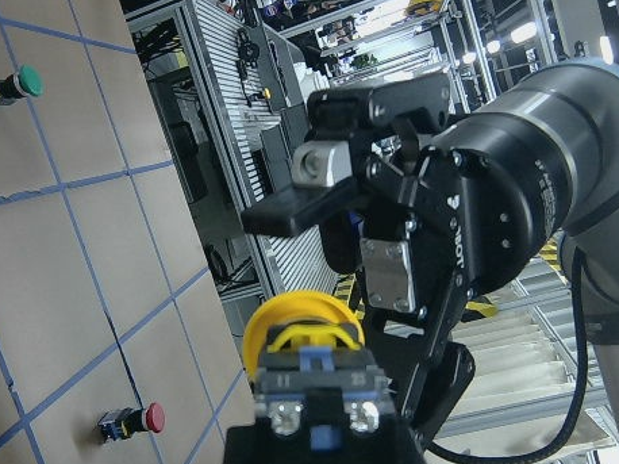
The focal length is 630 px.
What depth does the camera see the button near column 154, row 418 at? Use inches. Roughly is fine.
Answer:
about 31 in
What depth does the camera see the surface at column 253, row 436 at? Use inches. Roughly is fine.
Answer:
about 6 in
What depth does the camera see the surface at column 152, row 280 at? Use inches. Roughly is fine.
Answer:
about 42 in
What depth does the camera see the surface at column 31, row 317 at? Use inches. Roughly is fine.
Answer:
about 29 in
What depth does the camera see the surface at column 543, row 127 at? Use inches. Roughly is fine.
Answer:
about 12 in
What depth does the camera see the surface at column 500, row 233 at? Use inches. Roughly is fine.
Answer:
about 11 in
